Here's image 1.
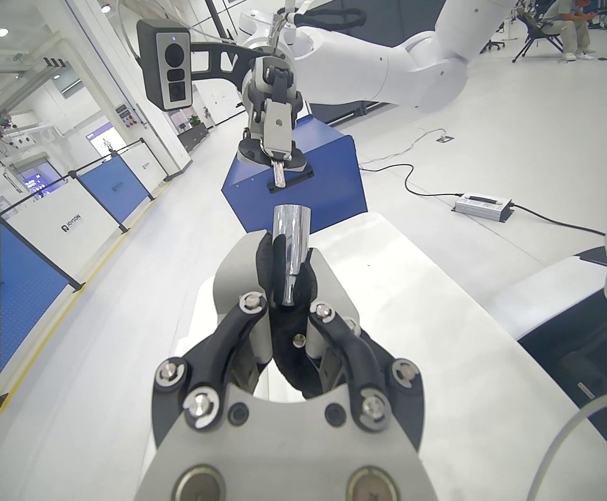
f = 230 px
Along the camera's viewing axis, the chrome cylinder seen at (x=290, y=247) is 0.1 m out.
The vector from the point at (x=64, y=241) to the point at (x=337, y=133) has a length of 3.7 m.
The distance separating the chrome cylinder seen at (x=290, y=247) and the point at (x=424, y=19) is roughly 4.3 m.
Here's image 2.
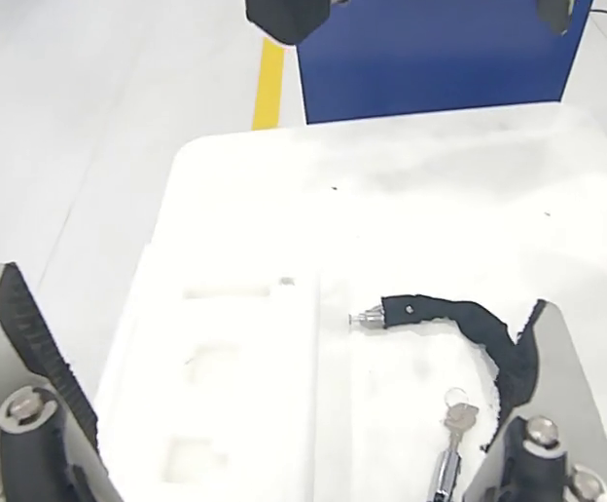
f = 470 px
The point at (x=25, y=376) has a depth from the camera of 0.1 m.
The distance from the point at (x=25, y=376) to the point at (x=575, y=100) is 2.0 m.
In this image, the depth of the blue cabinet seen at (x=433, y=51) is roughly 0.7 m.
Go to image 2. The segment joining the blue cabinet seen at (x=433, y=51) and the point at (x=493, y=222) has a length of 0.3 m.
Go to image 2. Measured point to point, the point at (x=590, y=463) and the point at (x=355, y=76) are 0.7 m apart.
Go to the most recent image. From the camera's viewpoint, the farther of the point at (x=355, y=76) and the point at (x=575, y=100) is the point at (x=575, y=100).
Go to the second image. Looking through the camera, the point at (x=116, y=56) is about 2.2 m away.
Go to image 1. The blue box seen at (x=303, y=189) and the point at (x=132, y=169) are 5.5 m apart.
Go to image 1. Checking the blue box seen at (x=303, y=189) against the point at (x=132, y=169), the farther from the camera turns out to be the point at (x=132, y=169).
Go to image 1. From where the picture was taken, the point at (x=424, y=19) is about 2.6 m away.
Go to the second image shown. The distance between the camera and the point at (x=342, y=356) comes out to 0.5 m.
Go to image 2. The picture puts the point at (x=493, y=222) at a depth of 0.6 m.
